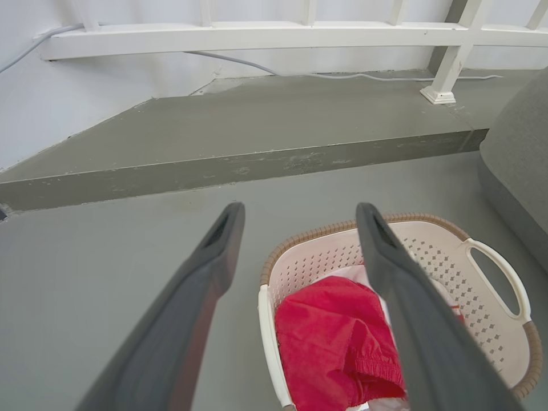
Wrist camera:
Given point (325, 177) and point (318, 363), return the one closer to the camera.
point (318, 363)
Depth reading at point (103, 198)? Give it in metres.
0.553
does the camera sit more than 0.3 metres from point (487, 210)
yes
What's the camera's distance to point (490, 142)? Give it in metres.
0.490
